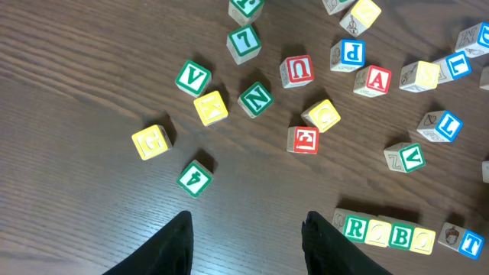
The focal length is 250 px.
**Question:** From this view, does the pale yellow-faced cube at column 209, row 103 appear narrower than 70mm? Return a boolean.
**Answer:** true

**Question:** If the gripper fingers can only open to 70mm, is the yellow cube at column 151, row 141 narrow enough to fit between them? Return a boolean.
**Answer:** true

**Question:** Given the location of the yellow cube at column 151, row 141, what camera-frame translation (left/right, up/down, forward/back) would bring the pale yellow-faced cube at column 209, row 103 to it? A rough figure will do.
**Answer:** 62mm to the left, 42mm down, 8mm back

